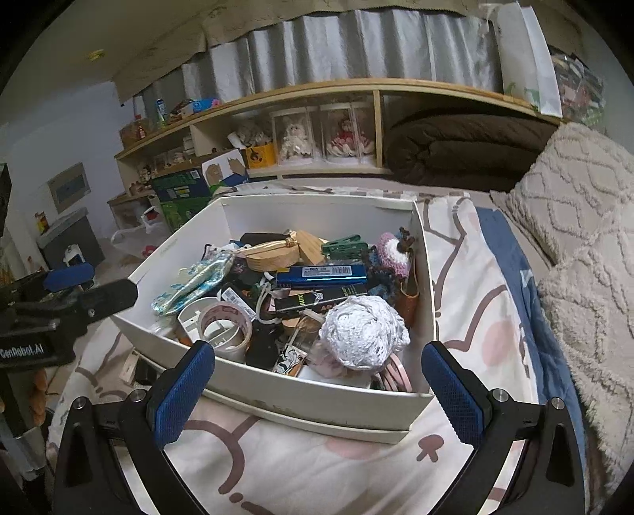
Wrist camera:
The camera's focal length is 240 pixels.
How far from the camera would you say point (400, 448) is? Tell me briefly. Depth: 6.5 inches.
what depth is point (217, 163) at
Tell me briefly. Around 25.8 inches.
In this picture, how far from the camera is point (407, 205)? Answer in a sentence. It's 11.9 inches away.
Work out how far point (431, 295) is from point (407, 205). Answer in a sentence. They're about 6.9 inches apart.
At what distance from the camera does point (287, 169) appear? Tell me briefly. Maybe 30.8 inches.
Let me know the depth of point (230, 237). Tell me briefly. 16.1 inches from the camera.
